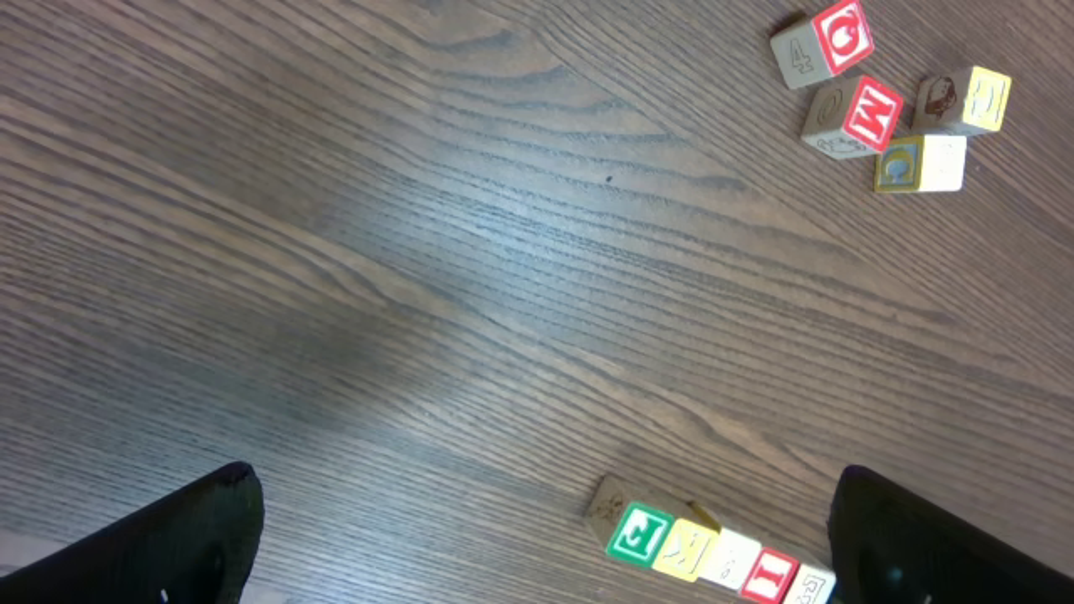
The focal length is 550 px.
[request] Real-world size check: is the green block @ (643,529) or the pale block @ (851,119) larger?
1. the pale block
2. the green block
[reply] 1.
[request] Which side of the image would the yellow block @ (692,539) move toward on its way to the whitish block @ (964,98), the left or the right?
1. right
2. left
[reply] 1.
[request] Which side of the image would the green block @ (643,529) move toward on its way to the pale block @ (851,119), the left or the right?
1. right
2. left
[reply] 1.
